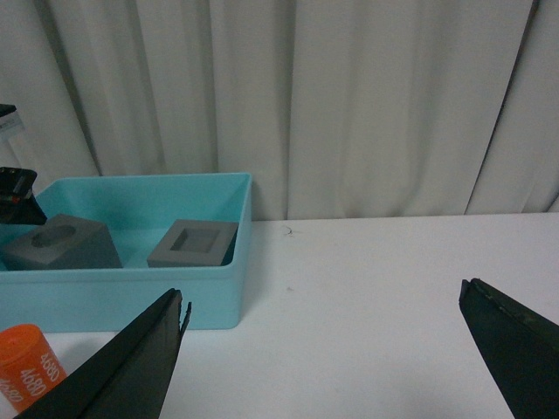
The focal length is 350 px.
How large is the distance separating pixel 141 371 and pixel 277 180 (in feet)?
1.686

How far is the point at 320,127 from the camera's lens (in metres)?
0.519

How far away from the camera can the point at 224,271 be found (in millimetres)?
358

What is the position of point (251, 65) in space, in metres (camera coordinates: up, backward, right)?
(0.203, -0.476, -0.039)

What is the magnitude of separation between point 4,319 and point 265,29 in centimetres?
47.6

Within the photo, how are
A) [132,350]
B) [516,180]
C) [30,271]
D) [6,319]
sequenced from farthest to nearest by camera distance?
1. [516,180]
2. [6,319]
3. [30,271]
4. [132,350]

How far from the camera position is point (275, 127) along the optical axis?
0.529 metres

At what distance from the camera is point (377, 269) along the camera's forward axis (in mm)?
508

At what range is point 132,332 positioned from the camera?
7.9cm

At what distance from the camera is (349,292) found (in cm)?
46.9

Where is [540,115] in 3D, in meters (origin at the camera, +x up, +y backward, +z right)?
(0.145, -0.509, 0.384)

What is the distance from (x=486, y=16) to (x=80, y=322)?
62.6cm

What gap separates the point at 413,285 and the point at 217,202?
327 millimetres

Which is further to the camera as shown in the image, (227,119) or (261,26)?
(227,119)

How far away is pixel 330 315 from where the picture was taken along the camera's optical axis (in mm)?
435

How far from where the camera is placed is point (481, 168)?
22.71 inches

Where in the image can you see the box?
[132, 296]

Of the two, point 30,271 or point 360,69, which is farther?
point 360,69
